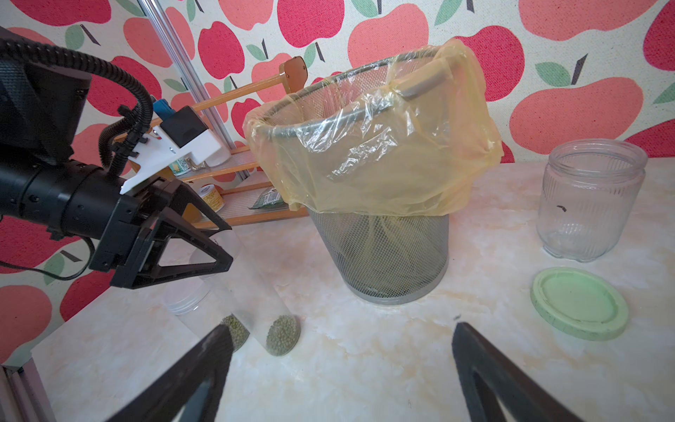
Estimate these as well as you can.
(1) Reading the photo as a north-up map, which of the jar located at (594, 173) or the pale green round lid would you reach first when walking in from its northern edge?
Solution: the jar
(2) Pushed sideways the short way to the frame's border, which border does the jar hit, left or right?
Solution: right
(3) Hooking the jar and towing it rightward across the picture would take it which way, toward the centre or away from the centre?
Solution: away from the centre
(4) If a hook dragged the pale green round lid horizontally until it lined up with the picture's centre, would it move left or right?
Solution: left
